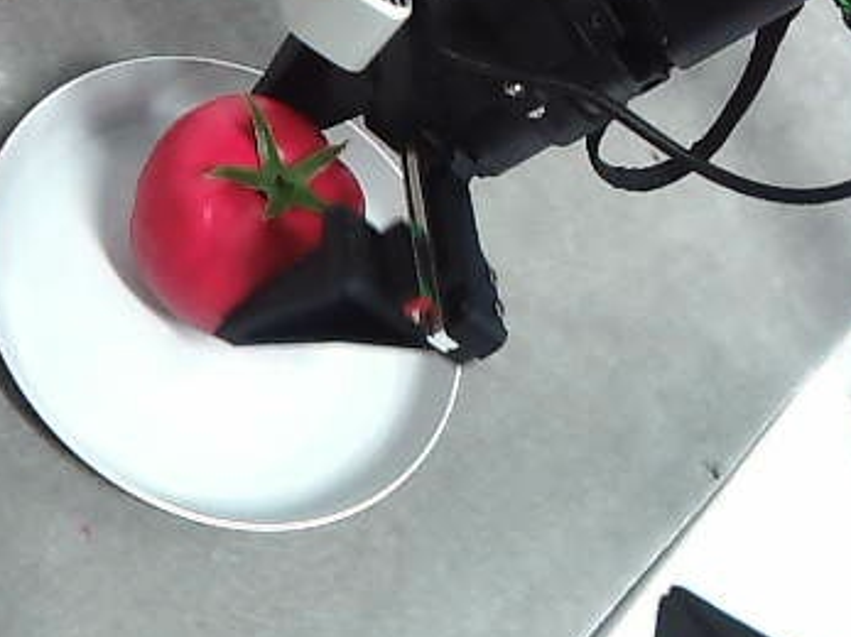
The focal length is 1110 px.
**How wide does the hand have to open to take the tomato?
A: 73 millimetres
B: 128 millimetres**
A

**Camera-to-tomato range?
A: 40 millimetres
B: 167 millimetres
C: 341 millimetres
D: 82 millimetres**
C

